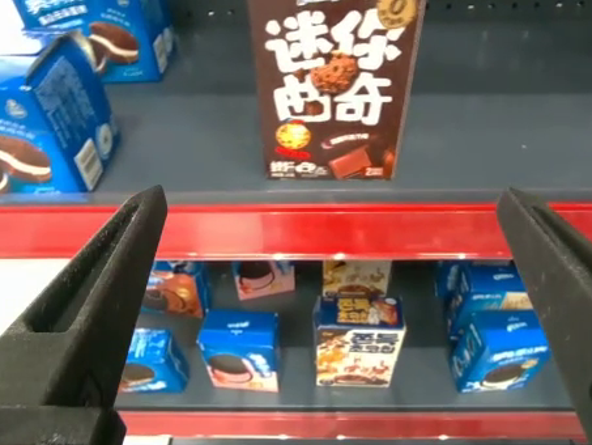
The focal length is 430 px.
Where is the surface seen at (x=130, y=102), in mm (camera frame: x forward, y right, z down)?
(375, -146, -106)

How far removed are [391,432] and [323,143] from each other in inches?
18.85

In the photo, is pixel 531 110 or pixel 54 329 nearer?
pixel 54 329

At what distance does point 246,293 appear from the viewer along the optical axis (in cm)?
68.3

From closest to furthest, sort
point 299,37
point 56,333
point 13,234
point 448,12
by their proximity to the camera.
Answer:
point 56,333
point 299,37
point 13,234
point 448,12

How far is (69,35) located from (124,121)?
88 mm

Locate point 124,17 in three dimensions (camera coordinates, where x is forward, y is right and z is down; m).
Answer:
(0.358, -0.144, -0.173)

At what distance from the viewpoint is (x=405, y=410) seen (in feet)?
1.87

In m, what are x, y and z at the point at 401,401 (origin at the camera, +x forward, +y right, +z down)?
(0.576, 0.145, 0.244)

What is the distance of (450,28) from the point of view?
1.501 ft

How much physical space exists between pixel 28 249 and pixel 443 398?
532 mm

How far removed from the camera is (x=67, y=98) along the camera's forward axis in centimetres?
26.3

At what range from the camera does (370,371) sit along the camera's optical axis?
0.56 m

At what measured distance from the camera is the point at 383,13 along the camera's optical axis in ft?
0.72

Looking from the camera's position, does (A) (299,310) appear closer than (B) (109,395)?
No

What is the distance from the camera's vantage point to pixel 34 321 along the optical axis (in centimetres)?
7.9

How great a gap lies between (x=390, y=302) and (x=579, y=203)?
27.0cm

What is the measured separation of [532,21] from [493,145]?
0.24 m

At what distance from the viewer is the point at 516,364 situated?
53.5 cm

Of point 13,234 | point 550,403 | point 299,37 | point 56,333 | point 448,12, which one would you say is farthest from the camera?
point 550,403

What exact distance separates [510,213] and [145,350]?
517mm

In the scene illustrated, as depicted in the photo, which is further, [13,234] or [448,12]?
[448,12]

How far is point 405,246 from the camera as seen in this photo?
29.9cm
